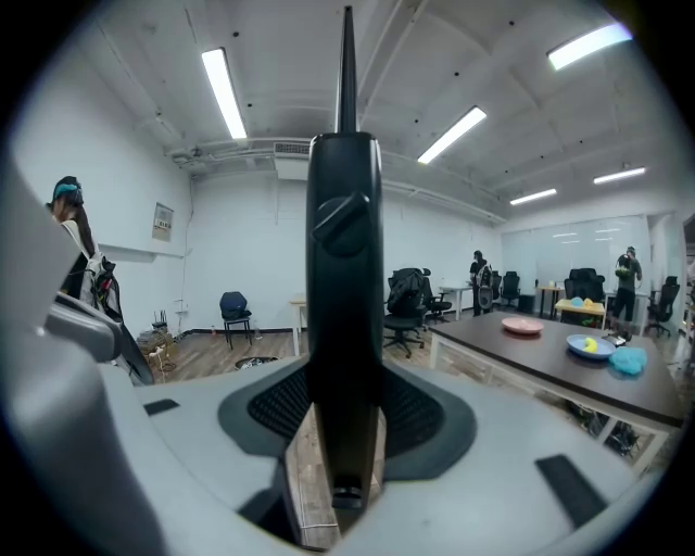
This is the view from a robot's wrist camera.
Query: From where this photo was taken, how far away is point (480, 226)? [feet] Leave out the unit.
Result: 13
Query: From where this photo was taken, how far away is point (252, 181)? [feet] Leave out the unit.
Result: 8
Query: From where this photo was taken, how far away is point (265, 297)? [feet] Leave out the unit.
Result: 9
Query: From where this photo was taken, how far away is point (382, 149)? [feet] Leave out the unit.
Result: 9
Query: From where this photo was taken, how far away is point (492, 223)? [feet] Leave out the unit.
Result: 14
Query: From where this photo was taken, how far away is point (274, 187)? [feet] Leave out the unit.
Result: 9
